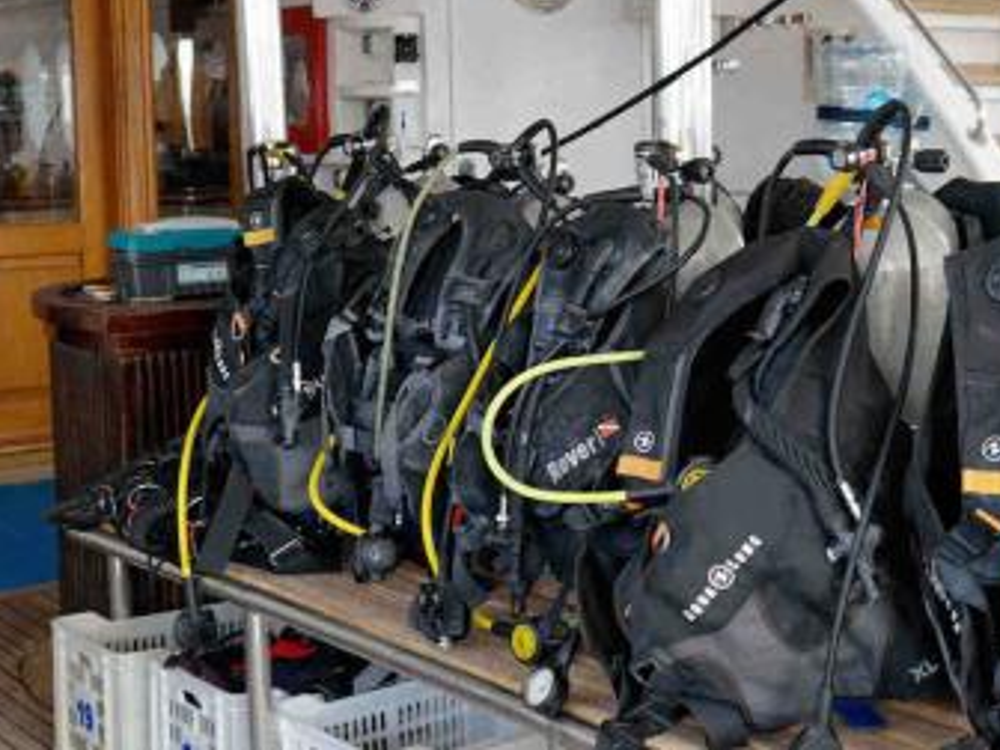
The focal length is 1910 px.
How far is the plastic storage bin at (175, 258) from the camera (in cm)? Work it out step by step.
Edges: (108, 244), (241, 237)
Physical size ~ 27.6 cm
Size in pixels = sqrt((241 - 108)**2 + (244 - 237)**2) = 133 px
Depth = focal length * physical size / size in pixels = 1910 * 27.6 / 133 = 396.4 cm
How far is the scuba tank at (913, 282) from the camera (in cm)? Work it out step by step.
Edges: (916, 172), (887, 388)
Physical size ~ 25.8 cm
Size in pixels = sqrt((916 - 887)**2 + (388 - 172)**2) = 218 px
Depth = focal length * physical size / size in pixels = 1910 * 25.8 / 218 = 226.0 cm
